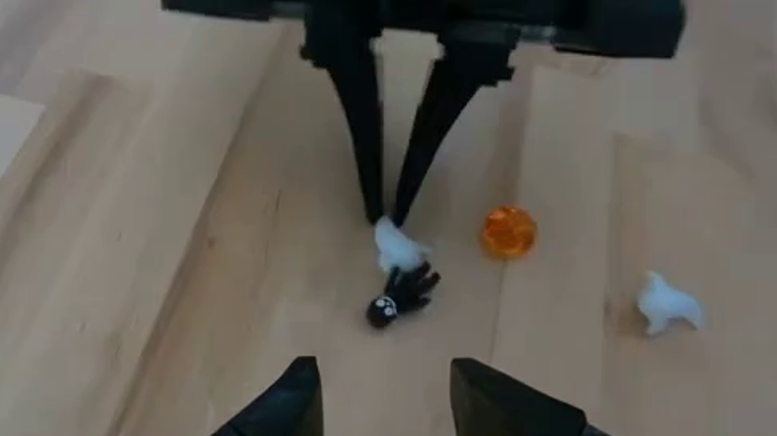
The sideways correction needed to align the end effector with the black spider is 1.6 centimeters right.
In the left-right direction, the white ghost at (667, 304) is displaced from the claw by 12.9 centimeters right.
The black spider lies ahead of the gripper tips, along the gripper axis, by 11.2 centimeters.
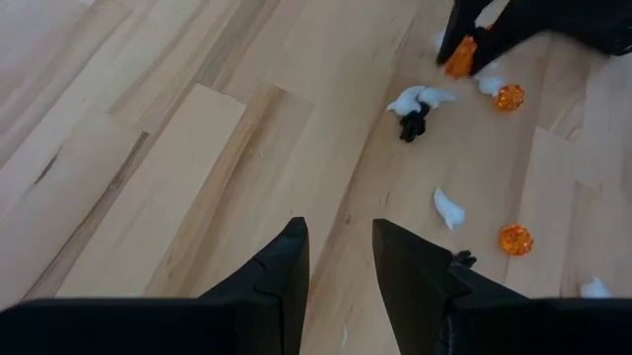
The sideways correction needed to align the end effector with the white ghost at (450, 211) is 8.8 centimeters right.
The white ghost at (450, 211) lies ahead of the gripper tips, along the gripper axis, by 12.0 centimeters.
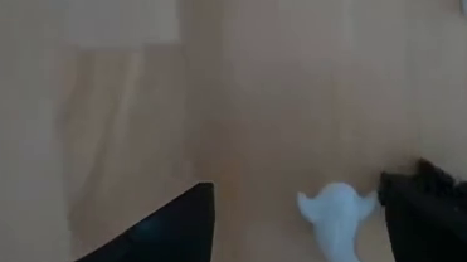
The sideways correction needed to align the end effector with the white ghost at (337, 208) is 1.5 centimeters right.
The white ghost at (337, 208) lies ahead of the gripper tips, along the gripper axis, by 2.4 centimeters.
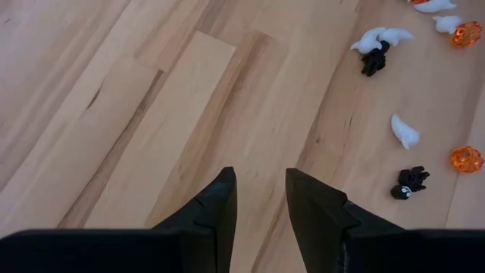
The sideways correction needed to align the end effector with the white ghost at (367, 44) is 10.6 centimeters right.
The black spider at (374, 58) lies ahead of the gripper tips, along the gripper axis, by 14.3 centimeters.
